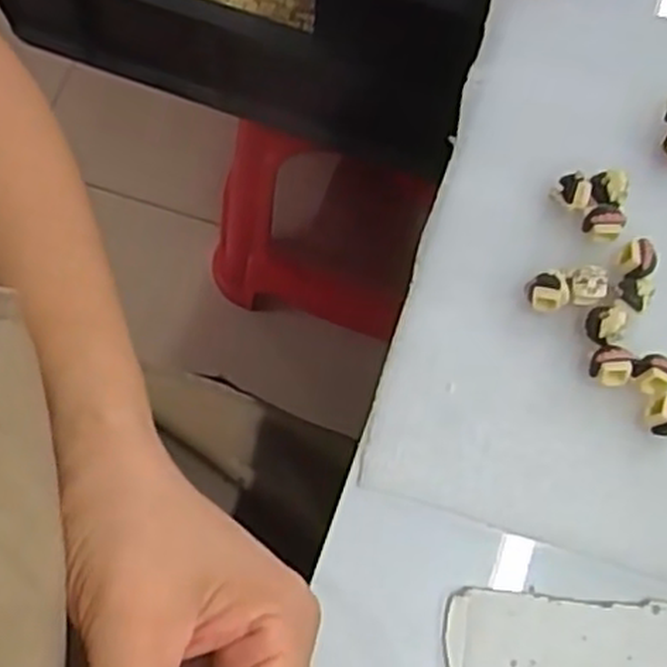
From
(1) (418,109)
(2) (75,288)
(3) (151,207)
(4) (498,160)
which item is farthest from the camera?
(3) (151,207)

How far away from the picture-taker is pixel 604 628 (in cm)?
31.1

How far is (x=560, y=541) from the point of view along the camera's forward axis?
12.67 inches

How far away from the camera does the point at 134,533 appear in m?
0.225

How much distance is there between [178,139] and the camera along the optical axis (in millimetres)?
1160

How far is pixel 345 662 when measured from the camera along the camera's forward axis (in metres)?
0.302

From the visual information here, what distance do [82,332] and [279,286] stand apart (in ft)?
2.591

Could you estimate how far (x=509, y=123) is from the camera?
0.387 meters

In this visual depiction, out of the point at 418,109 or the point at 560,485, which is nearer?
the point at 560,485

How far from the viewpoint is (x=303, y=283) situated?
1051 mm

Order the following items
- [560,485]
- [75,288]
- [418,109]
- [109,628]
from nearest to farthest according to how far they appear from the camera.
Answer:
[109,628], [75,288], [560,485], [418,109]

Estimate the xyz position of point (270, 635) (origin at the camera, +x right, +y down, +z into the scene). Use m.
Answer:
(-0.016, 0.079, 0.221)

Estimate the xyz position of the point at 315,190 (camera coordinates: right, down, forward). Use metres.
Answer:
(-0.021, -0.169, 1.041)

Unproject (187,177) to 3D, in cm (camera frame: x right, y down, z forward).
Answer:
(-20.0, -21.3, 119.6)

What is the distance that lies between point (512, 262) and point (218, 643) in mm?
204

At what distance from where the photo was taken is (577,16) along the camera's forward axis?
414mm

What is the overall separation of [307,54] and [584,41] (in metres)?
0.274

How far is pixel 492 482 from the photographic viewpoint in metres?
0.328

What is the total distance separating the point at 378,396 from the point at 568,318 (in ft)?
0.278

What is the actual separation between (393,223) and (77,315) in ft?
2.455

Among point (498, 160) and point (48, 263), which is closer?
point (48, 263)

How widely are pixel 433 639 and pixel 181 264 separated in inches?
40.54

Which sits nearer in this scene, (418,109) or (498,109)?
(498,109)
